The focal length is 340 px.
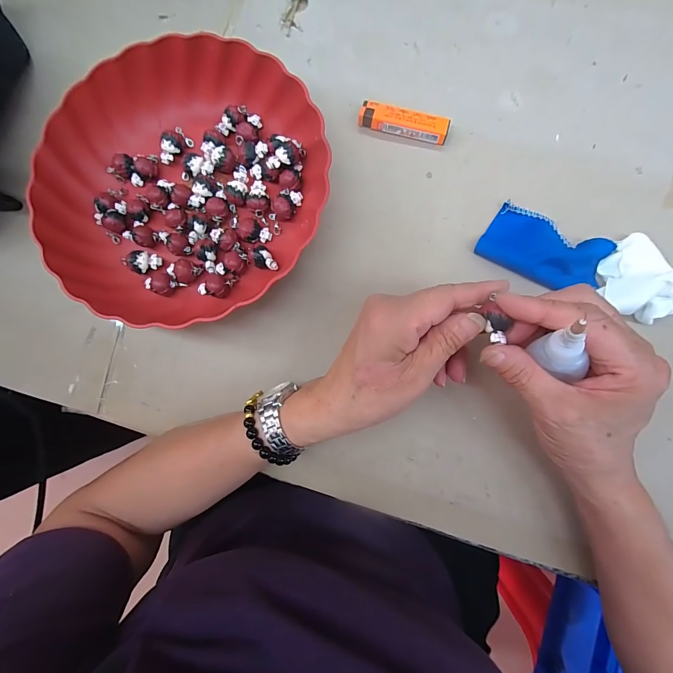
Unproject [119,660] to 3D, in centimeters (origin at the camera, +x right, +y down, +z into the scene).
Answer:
(-11.0, 16.5, 17.2)

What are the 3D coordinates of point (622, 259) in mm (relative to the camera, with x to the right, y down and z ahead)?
(230, -62, 272)

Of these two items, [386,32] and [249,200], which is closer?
[249,200]

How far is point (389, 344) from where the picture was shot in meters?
0.196

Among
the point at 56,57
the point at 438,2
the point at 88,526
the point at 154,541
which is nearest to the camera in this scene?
the point at 88,526

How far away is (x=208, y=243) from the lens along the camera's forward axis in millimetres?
293

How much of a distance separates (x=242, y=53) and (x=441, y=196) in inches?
8.16

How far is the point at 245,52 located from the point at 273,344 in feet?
0.805

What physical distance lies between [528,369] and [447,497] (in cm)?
14.5

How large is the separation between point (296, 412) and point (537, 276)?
219 millimetres

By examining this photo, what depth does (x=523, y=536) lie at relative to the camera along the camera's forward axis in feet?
0.913

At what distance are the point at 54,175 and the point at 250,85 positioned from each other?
0.188 m

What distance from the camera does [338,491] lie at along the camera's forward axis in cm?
29.6

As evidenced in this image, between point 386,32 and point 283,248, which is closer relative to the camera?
point 283,248

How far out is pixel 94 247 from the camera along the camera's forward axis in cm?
30.4

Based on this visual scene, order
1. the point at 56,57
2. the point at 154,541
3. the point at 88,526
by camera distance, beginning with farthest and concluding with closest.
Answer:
the point at 56,57
the point at 154,541
the point at 88,526

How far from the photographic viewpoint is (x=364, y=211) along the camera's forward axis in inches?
11.96

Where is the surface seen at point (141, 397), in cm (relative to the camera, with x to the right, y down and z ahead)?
(-17.9, 5.6, 31.0)

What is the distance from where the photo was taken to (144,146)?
13.12 inches

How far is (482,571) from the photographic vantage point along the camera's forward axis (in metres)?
0.419

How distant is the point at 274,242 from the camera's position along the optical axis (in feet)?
1.004

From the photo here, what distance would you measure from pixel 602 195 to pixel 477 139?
0.388ft

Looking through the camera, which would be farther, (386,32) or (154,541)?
(386,32)
